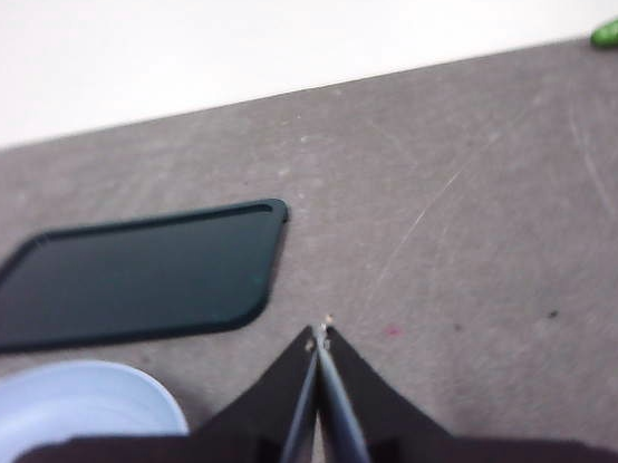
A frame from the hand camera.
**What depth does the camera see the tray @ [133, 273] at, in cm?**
40.8 cm.

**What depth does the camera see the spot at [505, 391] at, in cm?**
24.8 cm.

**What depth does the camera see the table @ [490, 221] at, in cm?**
37.1 cm.

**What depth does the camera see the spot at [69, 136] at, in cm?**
81.9 cm.

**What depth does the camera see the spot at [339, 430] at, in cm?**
9.7 cm.

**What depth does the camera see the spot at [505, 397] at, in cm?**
24.5 cm.

